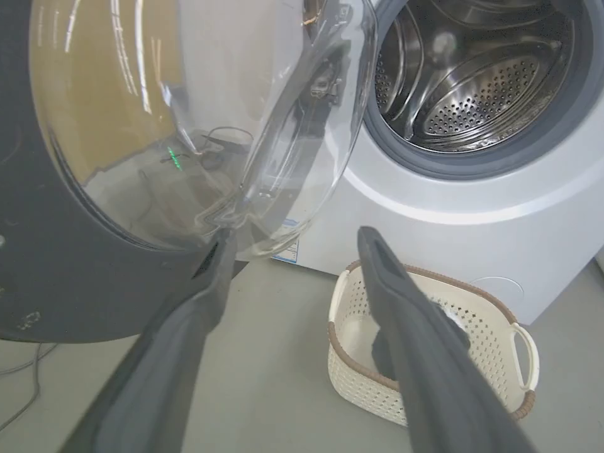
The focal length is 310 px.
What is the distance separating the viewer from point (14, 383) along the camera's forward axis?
0.507 m

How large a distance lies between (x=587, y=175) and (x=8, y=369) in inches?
40.09

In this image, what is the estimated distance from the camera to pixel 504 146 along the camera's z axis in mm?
494

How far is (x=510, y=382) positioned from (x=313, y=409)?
1.014ft

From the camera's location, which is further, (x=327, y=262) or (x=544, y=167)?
(x=327, y=262)

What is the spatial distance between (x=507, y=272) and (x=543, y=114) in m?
0.295

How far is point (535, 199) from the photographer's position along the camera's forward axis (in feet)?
1.668

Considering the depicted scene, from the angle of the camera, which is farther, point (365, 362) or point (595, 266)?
point (595, 266)

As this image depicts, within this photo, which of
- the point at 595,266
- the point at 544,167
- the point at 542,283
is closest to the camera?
the point at 544,167

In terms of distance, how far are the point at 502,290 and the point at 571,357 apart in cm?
22.9

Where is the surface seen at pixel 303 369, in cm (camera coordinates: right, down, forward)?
(0.2, 26.4, 57.3)

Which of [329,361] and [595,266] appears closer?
[329,361]

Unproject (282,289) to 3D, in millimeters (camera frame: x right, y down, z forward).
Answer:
(-46, 146, 718)

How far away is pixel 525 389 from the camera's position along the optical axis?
0.421 m

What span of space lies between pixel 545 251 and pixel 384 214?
0.293 metres

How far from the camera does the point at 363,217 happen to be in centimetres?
60.5

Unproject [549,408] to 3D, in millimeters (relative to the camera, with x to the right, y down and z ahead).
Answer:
(457, 337, 551)

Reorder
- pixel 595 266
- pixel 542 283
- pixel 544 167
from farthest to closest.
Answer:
pixel 595 266, pixel 542 283, pixel 544 167

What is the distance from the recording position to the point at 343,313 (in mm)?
591

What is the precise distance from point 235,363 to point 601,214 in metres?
0.674

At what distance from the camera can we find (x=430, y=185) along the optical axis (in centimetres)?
54.9

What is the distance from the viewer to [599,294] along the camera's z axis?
790mm

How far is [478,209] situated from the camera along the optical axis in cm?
54.7
